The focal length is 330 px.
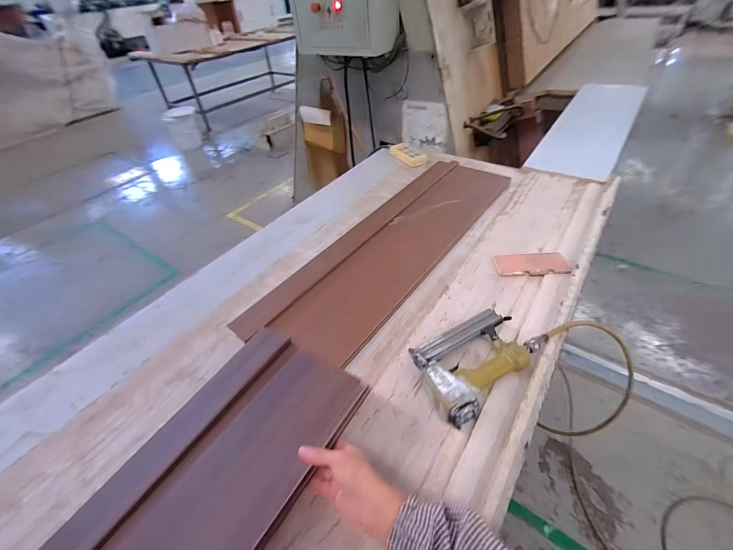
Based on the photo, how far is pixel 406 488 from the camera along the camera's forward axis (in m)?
0.522

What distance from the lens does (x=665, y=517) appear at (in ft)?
3.757

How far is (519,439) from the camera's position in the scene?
1.715 ft

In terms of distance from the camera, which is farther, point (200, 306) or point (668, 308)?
point (668, 308)

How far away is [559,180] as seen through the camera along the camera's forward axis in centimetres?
113.5

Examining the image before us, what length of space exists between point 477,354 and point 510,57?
5.969ft

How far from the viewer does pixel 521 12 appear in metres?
1.654

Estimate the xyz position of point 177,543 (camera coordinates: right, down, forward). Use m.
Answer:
(-0.236, 0.335, 0.412)

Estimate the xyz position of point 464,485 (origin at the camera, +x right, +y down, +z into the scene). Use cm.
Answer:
(15.3, 33.0, 51.8)

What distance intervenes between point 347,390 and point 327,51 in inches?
56.19

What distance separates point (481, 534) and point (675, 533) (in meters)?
1.388

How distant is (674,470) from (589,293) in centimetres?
87.1

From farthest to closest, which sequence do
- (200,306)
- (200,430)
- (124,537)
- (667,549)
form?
(667,549)
(200,306)
(200,430)
(124,537)

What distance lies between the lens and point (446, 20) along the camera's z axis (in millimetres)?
1269

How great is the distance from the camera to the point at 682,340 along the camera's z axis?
160.7 cm

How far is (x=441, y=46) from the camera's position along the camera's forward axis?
1285 mm

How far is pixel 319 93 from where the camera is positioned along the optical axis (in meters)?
1.694

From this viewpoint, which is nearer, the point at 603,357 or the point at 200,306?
the point at 200,306

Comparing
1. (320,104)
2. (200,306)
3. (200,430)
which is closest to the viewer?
(200,430)

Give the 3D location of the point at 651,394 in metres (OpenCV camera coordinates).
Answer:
(1.224, 0.511, 1.414)

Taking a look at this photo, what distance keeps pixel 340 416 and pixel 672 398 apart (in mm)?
1616

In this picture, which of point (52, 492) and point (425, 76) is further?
point (425, 76)

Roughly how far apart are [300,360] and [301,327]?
0.116 meters
